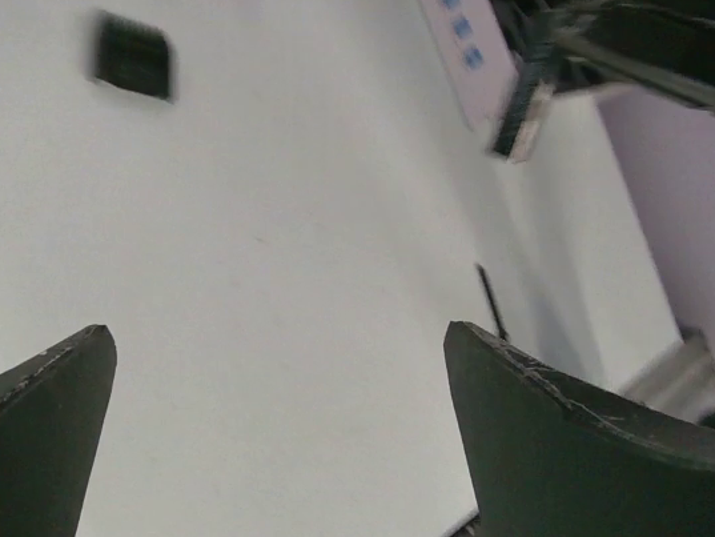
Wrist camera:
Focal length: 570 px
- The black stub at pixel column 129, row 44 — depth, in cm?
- Approximately 34.9 cm.
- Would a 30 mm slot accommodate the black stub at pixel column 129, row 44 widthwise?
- no
